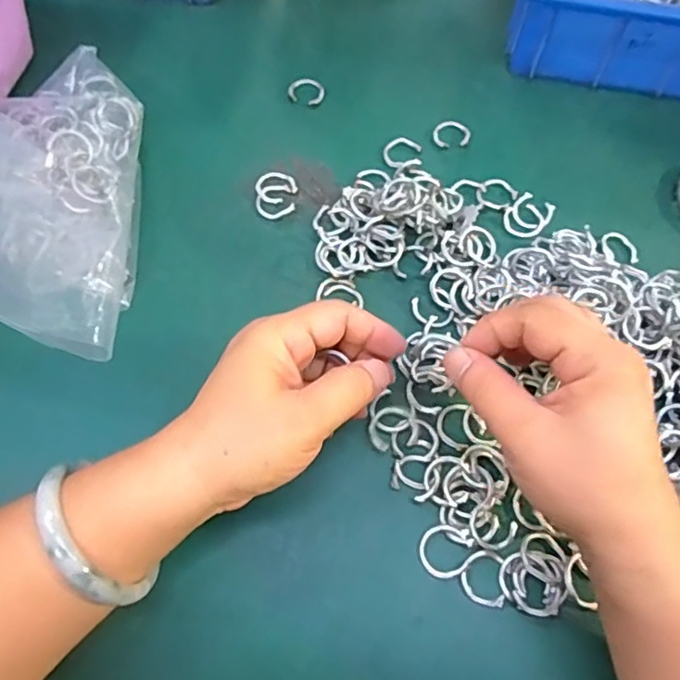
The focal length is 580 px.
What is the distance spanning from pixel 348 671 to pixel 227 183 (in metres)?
0.298

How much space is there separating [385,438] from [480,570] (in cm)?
8.2

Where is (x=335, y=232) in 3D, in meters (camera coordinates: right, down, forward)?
(-0.003, -0.068, 0.371)

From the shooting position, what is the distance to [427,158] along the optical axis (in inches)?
15.81

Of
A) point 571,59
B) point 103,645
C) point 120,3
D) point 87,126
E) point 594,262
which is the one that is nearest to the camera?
point 103,645

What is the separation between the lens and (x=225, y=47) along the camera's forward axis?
44.6 centimetres

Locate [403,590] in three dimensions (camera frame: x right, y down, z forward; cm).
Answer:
(3.2, 12.5, 29.2)

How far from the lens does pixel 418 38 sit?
449mm

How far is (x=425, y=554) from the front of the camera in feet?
0.979

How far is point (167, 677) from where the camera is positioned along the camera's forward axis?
0.900ft

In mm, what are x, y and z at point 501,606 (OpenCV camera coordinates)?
(80, 132, 288)

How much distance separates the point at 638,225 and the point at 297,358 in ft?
0.856

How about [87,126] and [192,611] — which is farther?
[87,126]

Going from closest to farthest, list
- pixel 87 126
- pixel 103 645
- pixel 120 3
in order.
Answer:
pixel 103 645 < pixel 87 126 < pixel 120 3

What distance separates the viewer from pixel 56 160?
354mm

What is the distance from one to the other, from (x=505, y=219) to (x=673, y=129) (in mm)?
156

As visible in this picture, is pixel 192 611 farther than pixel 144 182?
No

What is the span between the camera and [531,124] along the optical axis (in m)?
0.422

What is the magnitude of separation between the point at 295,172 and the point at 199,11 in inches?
6.95

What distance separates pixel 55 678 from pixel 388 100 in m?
0.399

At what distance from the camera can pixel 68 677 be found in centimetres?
26.7

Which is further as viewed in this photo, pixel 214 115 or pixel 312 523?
pixel 214 115

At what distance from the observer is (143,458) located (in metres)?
0.243
